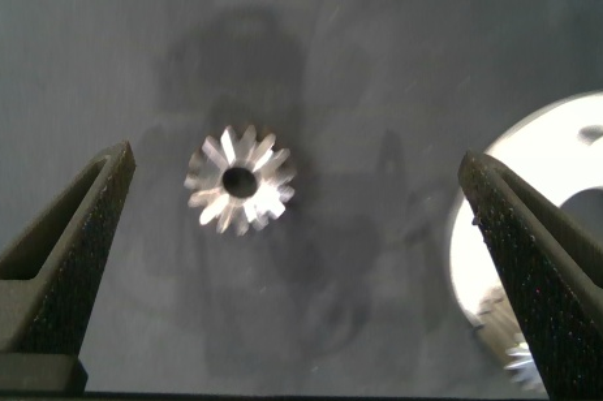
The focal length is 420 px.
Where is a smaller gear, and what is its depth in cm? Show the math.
Location: (240, 181)
Opposite edges: (186, 180), (289, 180)
Size in pixels = 289 − 186 = 103 px
True size ≈ 4.0 cm
Distance from the camera = focal length × true size / size in pixels = 420 × 4.0 / 103 = 16.3 cm
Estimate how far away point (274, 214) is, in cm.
16.9
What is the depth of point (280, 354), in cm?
21.7
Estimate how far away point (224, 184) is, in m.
0.169
